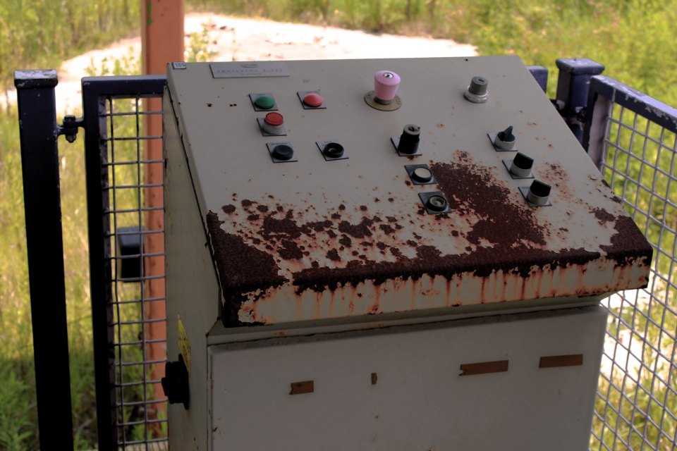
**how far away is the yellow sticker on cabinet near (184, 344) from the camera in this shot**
192.3 centimetres

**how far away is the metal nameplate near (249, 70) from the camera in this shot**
187.6 centimetres

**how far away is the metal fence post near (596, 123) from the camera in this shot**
217.0 centimetres

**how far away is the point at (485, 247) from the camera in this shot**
171.7 centimetres

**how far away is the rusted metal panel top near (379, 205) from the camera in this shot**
173.1 centimetres

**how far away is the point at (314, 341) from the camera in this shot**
172.7 centimetres

